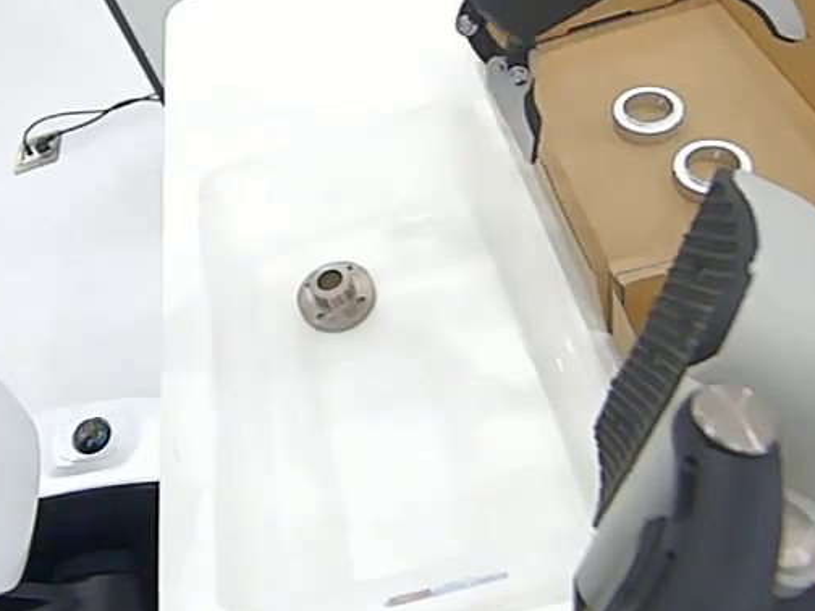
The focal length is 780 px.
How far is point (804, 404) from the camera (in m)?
0.079
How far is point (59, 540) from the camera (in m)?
0.642
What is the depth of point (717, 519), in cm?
7.0
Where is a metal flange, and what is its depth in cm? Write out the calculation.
Location: (337, 294)
Opposite edges: (301, 315), (372, 279)
Span in the image = √((372 - 301)² + (315 - 279)²) = 80 px
Physical span ≈ 5.5 cm
Distance = focal length × physical span / span in the image = 780 × 5.5 / 80 = 53.6 cm
